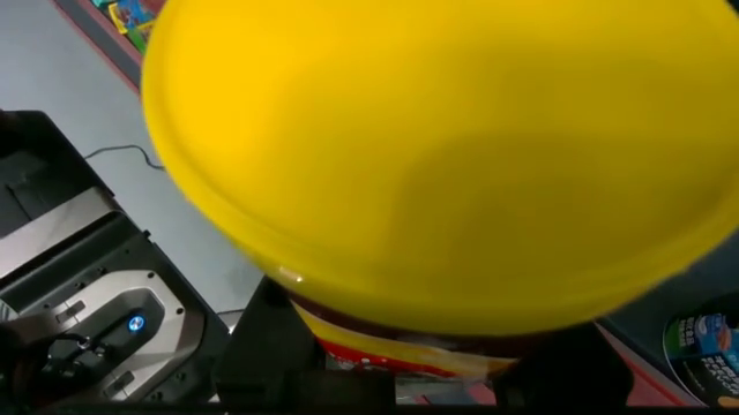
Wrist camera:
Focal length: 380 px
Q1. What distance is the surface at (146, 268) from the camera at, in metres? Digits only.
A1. 0.45

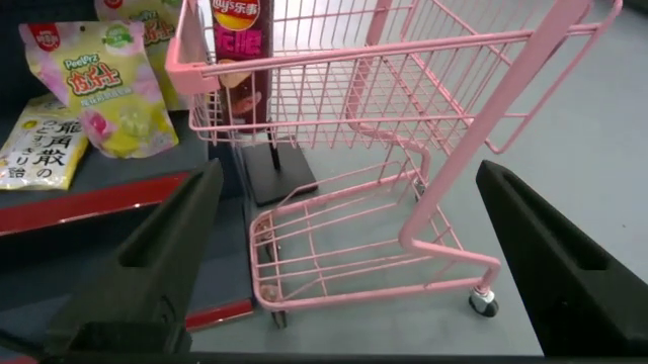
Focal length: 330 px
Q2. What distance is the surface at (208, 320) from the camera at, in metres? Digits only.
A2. 0.82

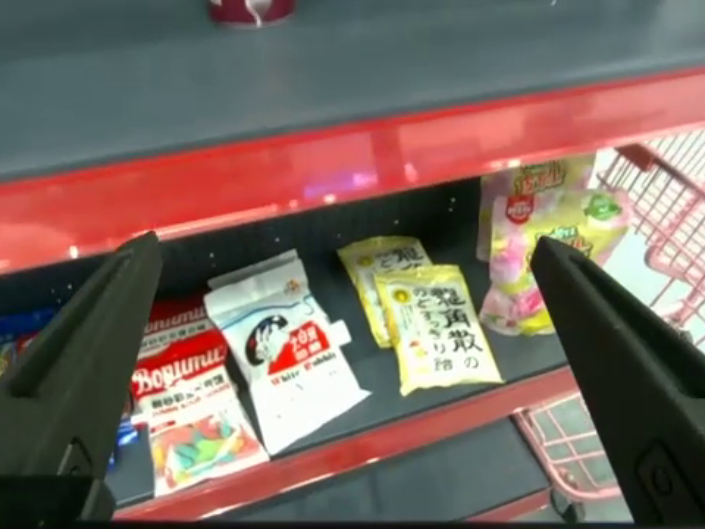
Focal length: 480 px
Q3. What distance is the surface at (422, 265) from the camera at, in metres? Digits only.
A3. 0.73

